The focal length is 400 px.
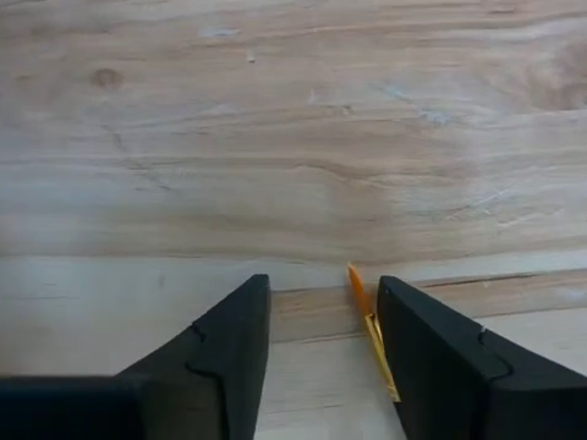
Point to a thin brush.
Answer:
(369, 330)

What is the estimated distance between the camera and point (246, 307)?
0.079 m

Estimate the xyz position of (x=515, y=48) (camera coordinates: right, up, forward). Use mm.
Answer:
(56, 43, 100)

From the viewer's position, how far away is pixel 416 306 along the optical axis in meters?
0.081

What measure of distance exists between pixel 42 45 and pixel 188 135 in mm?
38

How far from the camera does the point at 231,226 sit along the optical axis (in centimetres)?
10.2

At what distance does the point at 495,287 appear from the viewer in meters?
0.113

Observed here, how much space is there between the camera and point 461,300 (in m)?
0.113

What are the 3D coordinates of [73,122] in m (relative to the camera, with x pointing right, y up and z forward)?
(-0.052, 0.023, 0.093)

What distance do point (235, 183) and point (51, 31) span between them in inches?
2.11

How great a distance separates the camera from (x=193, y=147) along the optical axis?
3.80 inches

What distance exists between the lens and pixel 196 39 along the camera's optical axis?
9.2cm

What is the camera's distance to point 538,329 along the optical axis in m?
0.117

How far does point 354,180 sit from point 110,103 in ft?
0.203

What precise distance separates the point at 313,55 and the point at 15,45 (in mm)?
68
